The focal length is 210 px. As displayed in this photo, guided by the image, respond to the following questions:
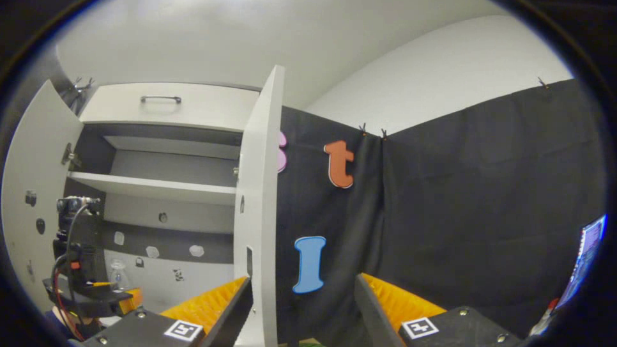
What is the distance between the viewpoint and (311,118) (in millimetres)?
1077

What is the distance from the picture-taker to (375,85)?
5.275 ft

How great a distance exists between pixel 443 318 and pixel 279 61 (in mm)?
2280

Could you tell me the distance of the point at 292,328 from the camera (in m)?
0.713

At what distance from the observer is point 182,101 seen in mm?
424

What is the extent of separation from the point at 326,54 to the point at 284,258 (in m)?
2.016

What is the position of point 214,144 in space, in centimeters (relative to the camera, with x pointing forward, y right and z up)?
(53.9, -26.8, 10.1)

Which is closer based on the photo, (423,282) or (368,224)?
(423,282)

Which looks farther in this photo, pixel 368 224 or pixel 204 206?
pixel 368 224

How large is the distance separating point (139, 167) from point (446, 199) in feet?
4.291

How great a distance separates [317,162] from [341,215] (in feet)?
1.054

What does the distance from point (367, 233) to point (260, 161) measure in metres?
0.932

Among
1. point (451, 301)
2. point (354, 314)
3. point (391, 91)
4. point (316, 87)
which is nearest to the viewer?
point (451, 301)

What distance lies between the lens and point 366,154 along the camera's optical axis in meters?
1.164

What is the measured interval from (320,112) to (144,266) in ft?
7.404

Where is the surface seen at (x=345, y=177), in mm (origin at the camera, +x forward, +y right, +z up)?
(1038, 189, -24)

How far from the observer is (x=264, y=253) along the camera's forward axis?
0.180m

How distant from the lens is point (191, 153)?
0.615m

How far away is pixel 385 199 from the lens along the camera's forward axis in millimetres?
1117

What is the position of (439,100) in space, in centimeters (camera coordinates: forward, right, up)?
(104.5, 83.1, 55.1)

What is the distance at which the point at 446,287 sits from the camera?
25.13 inches

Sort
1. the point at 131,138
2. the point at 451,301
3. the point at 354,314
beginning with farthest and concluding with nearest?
the point at 354,314
the point at 451,301
the point at 131,138
